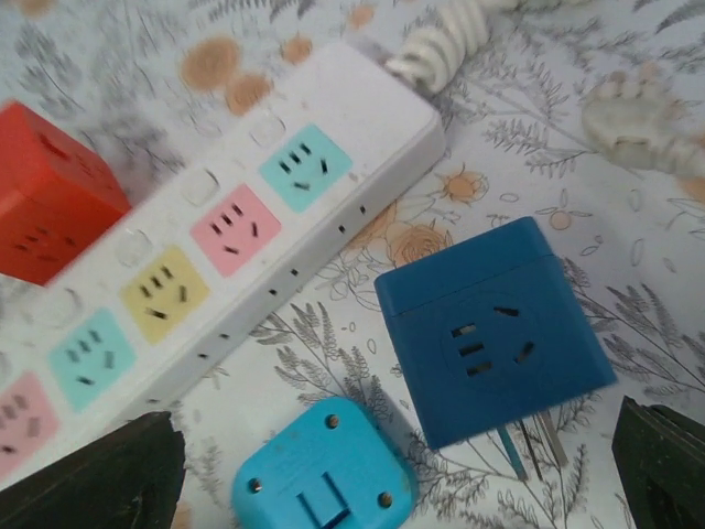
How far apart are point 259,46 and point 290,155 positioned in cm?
11.4

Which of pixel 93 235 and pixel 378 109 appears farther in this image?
pixel 93 235

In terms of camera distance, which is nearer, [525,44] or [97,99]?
[525,44]

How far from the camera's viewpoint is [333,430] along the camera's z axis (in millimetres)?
188

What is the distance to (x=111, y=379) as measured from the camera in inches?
8.24

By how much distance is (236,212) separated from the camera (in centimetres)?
22.0

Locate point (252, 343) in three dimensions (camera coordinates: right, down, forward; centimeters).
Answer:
(-4.7, 3.7, 22.9)

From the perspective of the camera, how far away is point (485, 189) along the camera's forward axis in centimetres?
22.2

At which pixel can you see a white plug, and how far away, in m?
[635, 121], 0.182 m

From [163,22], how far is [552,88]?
256 millimetres

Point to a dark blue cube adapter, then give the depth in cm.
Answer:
(491, 331), 14.1 cm

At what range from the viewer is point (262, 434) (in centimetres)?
21.3

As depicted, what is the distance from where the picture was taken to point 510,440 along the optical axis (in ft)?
0.599

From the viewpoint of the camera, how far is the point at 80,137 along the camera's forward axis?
12.27 inches

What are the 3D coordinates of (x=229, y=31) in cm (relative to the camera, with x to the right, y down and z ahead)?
(-7.7, -14.7, 30.7)

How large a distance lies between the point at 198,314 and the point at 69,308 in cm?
6.7

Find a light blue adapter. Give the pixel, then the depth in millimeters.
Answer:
[321, 474], 184 millimeters

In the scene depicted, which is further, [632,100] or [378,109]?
[378,109]

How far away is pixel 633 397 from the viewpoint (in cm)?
17.4

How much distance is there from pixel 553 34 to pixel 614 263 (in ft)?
0.425
